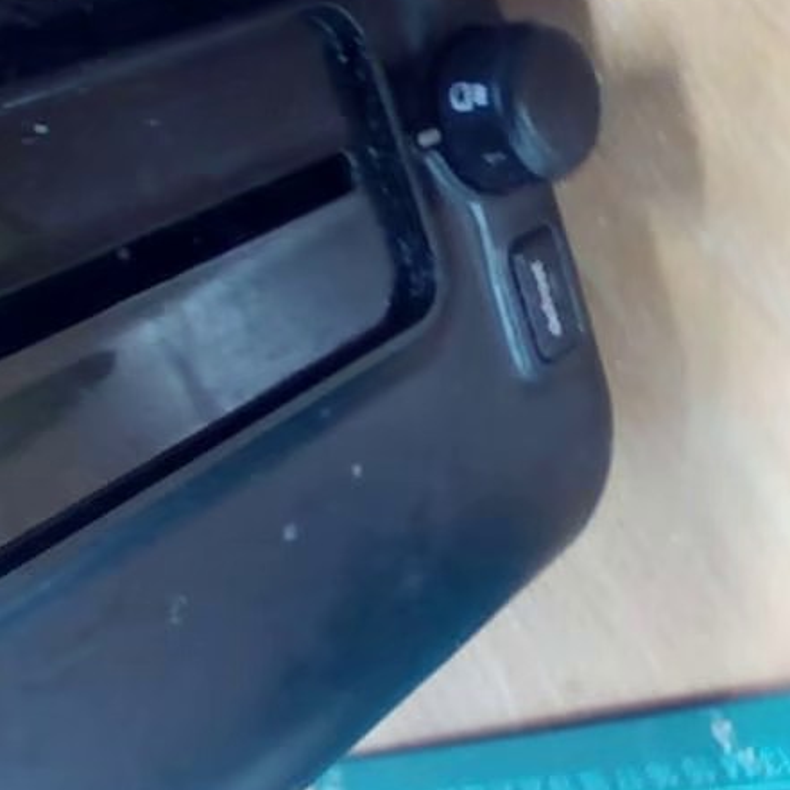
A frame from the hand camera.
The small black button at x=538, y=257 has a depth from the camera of 30.7 centimetres.
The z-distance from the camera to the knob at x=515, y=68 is 28.0 centimetres.
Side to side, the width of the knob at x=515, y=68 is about 3.7 centimetres.
